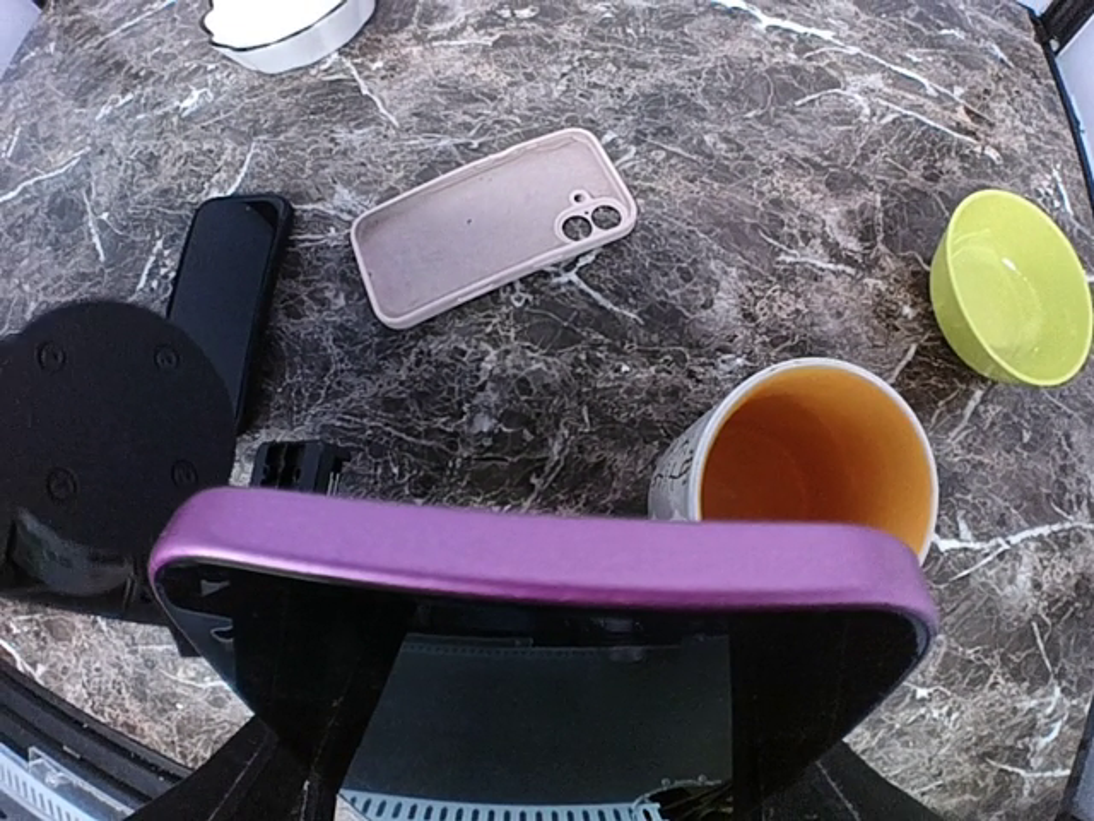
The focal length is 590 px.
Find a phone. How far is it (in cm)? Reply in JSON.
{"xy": [236, 238], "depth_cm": 31.7}
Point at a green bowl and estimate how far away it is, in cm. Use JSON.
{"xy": [1009, 281], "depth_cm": 26.8}
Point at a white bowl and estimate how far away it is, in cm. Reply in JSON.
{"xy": [317, 41], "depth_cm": 32.6}
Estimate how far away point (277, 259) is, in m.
0.32
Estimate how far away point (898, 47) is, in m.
0.32
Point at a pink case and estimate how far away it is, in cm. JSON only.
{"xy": [491, 221], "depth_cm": 31.1}
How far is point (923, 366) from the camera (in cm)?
28.1
